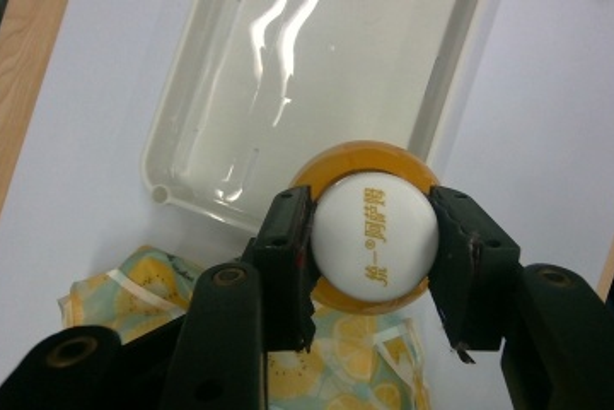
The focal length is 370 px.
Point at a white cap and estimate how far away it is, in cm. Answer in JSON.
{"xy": [374, 234], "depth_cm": 9.3}
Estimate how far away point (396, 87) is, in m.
0.301
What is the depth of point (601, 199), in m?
0.292
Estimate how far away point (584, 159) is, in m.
0.292
